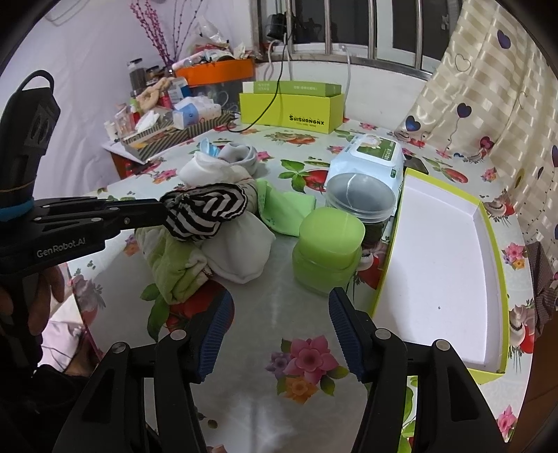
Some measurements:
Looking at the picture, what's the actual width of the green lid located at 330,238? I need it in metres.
0.045 metres.
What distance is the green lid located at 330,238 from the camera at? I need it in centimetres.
15.0 centimetres.
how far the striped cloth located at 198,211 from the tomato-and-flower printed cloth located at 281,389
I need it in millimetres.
151 millimetres.
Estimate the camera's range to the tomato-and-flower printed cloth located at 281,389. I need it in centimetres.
12.9 centimetres.
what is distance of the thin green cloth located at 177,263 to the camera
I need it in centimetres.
16.9 centimetres.
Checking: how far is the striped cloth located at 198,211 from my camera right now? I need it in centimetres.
16.1 centimetres.
